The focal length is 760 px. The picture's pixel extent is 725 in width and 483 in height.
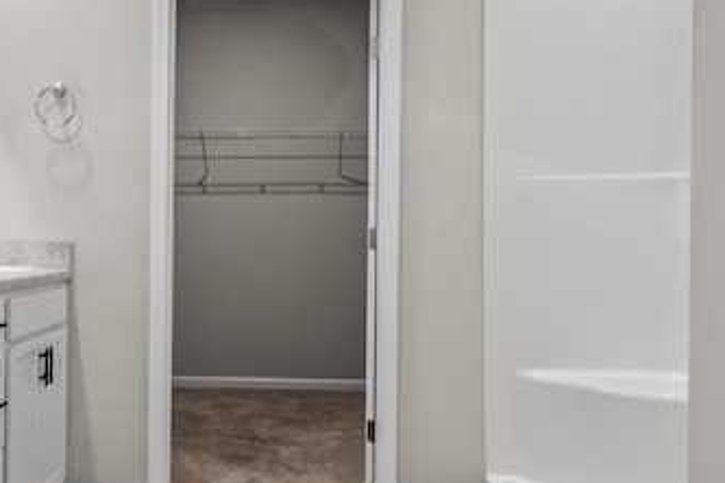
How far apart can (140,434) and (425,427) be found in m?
1.02

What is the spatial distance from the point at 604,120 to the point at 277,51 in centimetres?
285

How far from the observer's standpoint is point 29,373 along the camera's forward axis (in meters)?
2.16

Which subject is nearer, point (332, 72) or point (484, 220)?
point (484, 220)

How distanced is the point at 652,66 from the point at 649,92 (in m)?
0.09

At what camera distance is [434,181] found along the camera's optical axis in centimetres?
275

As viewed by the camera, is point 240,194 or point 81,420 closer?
point 81,420

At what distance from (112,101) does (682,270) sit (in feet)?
6.71

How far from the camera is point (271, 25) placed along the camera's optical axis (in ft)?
16.8

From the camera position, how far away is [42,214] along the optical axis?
2608mm

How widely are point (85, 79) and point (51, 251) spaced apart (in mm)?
632

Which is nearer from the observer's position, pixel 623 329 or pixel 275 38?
pixel 623 329

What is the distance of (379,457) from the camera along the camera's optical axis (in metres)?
2.67

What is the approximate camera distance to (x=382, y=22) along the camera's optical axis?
2.75 metres

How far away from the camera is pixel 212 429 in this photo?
3.92 m

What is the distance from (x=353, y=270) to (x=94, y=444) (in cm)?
278

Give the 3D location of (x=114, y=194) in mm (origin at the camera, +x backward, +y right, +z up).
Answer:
(-2640, -893, 170)

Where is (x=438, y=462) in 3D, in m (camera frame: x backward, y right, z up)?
(-2.71, 0.26, -0.78)

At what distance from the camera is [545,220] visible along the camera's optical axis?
273cm

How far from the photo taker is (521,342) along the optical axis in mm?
2718

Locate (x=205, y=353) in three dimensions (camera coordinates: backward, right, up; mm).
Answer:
(-5132, -1089, -778)
